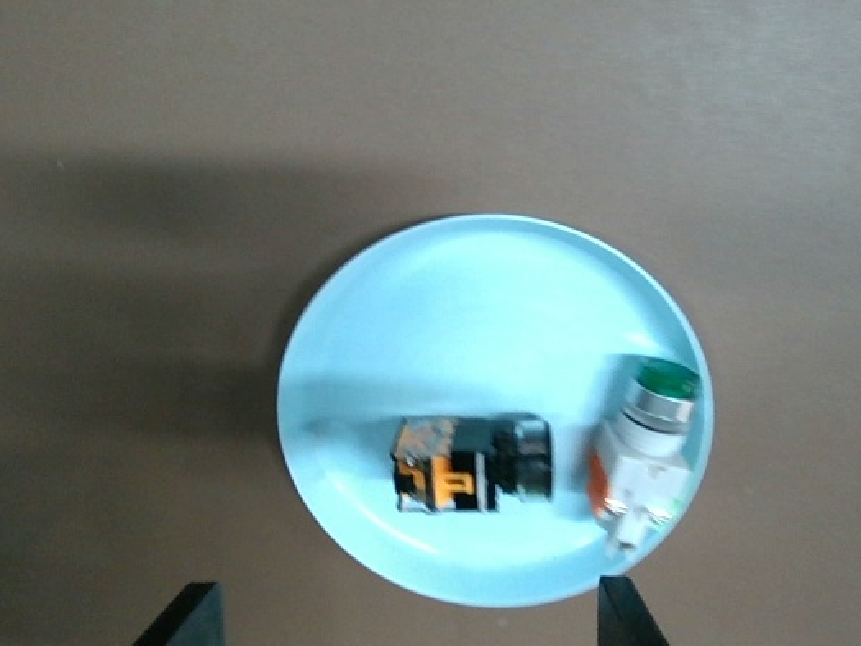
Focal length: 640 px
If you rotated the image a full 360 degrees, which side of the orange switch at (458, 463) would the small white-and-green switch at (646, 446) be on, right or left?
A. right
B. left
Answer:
A.
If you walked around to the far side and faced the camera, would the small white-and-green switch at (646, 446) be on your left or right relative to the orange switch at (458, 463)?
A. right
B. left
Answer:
B.
